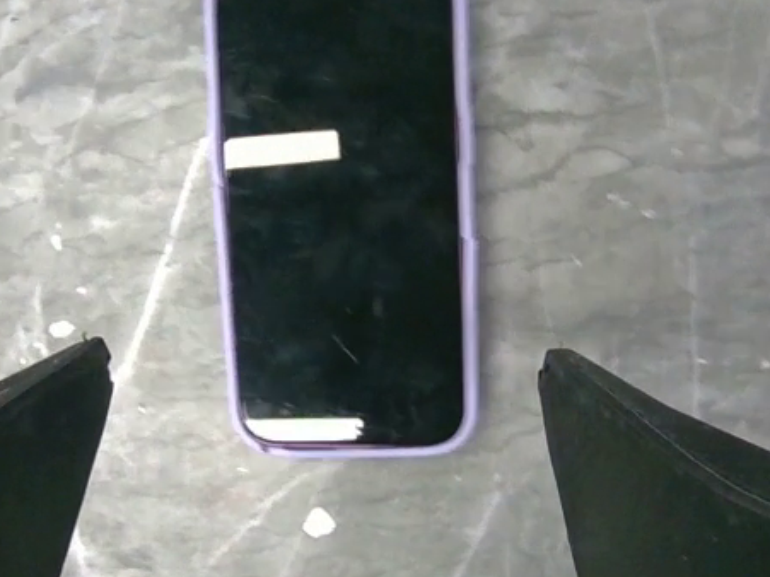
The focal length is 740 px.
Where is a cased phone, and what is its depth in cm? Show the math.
Location: (338, 81)
Edge pixels: (216, 201), (472, 192)
Apparent size = √((472 - 216)² + (201 - 192)²) = 256 px
Real size ≈ 7.6 cm
Distance from the camera = focal length · real size / apparent size = 740 · 7.6 / 256 = 22.0 cm
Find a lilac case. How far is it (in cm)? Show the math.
Location: (333, 451)
Edge pixels: (213, 202), (474, 190)
Apparent size = √((474 - 213)² + (202 - 190)²) = 261 px
Real size ≈ 7.8 cm
Distance from the camera = focal length · real size / apparent size = 740 · 7.8 / 261 = 22.1 cm
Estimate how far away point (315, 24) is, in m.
0.214
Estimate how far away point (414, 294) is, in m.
0.218
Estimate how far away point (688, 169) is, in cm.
21.3
